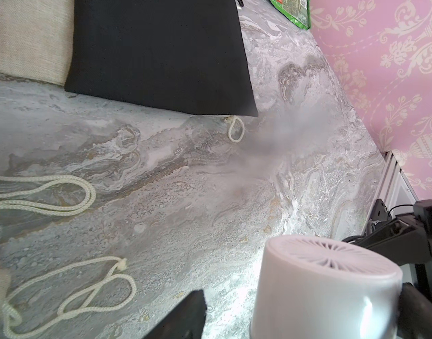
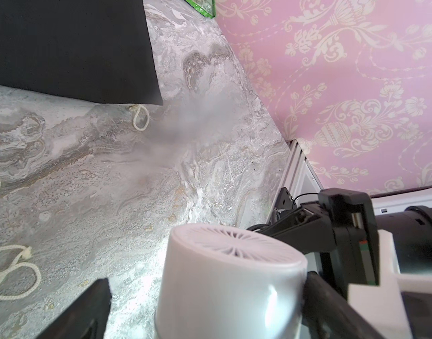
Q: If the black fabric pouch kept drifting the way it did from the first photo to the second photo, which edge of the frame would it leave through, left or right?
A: left
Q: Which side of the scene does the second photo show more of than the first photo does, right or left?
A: right
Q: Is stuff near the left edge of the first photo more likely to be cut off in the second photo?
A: yes
